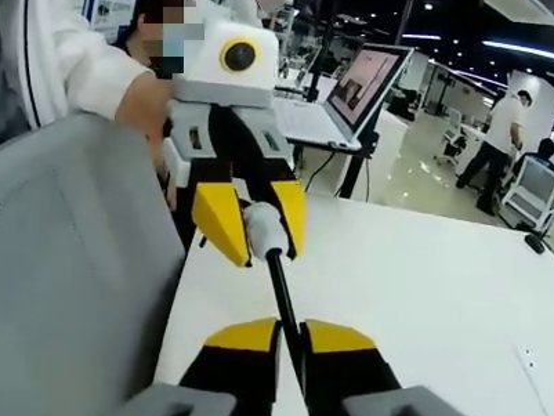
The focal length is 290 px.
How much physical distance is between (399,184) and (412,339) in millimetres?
2860

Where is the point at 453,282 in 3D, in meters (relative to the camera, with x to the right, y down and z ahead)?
(0.357, 0.159, 0.501)

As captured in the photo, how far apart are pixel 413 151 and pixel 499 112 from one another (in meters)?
1.712

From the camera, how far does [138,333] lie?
300 millimetres

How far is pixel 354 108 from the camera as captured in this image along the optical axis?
634 mm

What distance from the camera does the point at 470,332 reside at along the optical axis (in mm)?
387

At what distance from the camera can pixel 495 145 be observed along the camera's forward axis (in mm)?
2695

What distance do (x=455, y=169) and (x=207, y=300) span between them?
4.372 m

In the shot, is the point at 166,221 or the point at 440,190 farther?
the point at 440,190

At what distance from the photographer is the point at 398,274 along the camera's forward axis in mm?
497

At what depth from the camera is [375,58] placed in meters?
0.628

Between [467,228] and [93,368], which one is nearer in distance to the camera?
[93,368]

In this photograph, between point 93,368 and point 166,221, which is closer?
point 93,368

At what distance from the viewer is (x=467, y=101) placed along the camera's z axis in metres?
4.363

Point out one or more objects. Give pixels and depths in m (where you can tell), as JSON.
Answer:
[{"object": "cable", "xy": [285, 307]}, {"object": "gland", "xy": [263, 230], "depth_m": 0.143}]

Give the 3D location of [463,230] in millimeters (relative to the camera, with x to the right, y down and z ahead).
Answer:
(532, 71, 710)

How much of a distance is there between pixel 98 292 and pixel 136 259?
0.077 metres

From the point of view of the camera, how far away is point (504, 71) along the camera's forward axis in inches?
155.07
